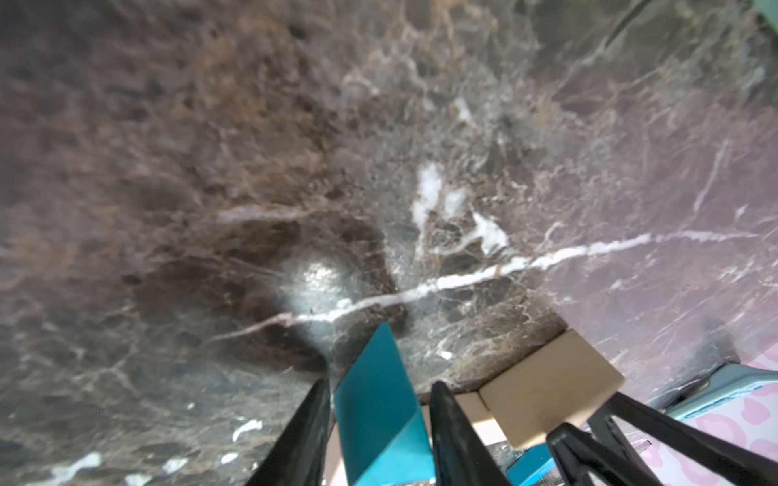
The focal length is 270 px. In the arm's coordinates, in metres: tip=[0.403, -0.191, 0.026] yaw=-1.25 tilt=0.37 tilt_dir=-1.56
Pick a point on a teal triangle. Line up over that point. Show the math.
Teal triangle: at (403, 464)
Where the gripper would land: (380, 397)
Gap right in the image ≈ 0.000 m
Gap up in the image ≈ -0.003 m
Image right, in the arm's axes = (cos(yaw), sin(yaw)) = (cos(-1.25), sin(-1.25)) = (0.315, -0.949)
Image up, in the arm's axes = (-sin(yaw), cos(yaw)) = (0.949, 0.315)
Move = gap right × image right + gap up × image up = 0.000 × (0.315, -0.949) + (-0.003) × (0.949, 0.315) = (-0.003, -0.001) m
Goal = tip + move = (0.403, -0.191) + (-0.003, -0.001) = (0.400, -0.192) m
Length of the move = √((-0.003)² + (-0.001)²) = 0.003 m
Lined up before moving (within 0.02 m)? 0.003 < 0.02, so yes
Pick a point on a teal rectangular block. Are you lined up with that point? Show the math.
Teal rectangular block: at (385, 397)
Where the gripper would land: (380, 397)
Gap right in the image ≈ -0.001 m
Gap up in the image ≈ 0.011 m
Image right, in the arm's axes = (cos(yaw), sin(yaw)) = (cos(-1.25), sin(-1.25)) = (0.315, -0.949)
Image up, in the arm's axes = (-sin(yaw), cos(yaw)) = (0.949, 0.315)
Move = gap right × image right + gap up × image up = -0.001 × (0.315, -0.949) + 0.011 × (0.949, 0.315) = (0.010, 0.004) m
Goal = tip + move = (0.403, -0.191) + (0.010, 0.004) = (0.413, -0.187) m
Length of the move = √(0.010² + 0.004²) = 0.011 m
Lined up (within 0.02 m)? 0.011 < 0.02, so yes
